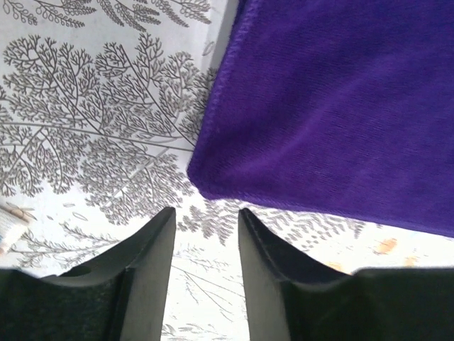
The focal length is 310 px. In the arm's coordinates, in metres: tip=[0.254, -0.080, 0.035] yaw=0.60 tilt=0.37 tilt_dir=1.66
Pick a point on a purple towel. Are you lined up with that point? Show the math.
Purple towel: pixel (357, 123)
Spot straight below the gripper: (197, 182)
Gap right in the picture ~ 0.092 m
Gap up in the picture ~ 0.029 m
Picture right, in the arm's axes = (cos(yaw), sin(yaw)) = (cos(0.60), sin(0.60)) = (0.825, 0.565)
Picture up, in the arm's axes = (-sin(yaw), cos(yaw)) = (-0.565, 0.825)
Move = gap right * picture right + gap up * picture up = 0.092 * (0.825, 0.565) + 0.029 * (-0.565, 0.825) = (0.060, 0.076) m
Target = tip + move = (0.254, -0.080) + (0.060, 0.076) = (0.314, -0.004) m
Length of the move = sqrt(0.060**2 + 0.076**2) = 0.097 m
Lined up (within 0.02 m)? 0.097 >= 0.02, so no
